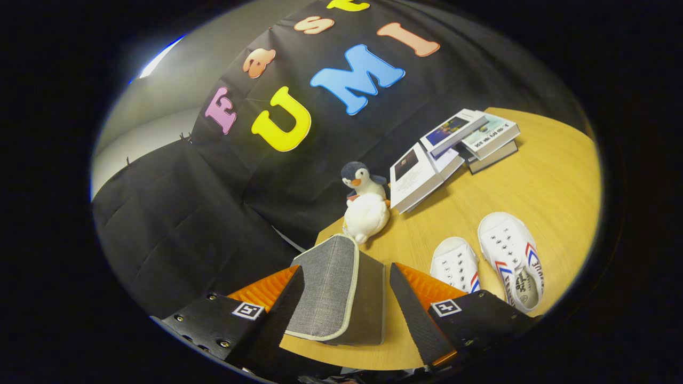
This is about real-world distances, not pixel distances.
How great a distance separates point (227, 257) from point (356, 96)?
3.706 ft

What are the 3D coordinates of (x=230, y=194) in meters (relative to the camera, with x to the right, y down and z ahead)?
(-0.761, -0.033, 0.973)

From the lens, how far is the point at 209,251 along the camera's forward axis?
68.2cm

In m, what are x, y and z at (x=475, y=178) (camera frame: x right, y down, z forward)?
(0.339, -0.062, 0.367)

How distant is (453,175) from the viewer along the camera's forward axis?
445 millimetres

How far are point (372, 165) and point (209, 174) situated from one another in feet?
3.438

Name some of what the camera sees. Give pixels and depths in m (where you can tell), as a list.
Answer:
- grey fabric storage box [333, 290]: 0.226 m
- wooden table [533, 182]
- plush penguin [367, 187]: 0.624 m

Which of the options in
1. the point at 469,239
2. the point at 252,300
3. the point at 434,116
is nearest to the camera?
the point at 252,300

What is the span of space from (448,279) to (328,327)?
0.192 metres

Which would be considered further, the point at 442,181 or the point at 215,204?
the point at 215,204

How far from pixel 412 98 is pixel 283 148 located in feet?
2.237

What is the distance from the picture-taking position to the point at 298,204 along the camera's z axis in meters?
0.993

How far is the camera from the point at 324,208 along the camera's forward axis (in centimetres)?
98.1

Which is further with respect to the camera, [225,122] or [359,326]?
[225,122]

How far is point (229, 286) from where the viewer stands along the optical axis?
654mm

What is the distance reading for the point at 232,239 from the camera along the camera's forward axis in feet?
2.735

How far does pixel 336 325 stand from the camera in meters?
0.169

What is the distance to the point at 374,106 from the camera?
2.162 ft
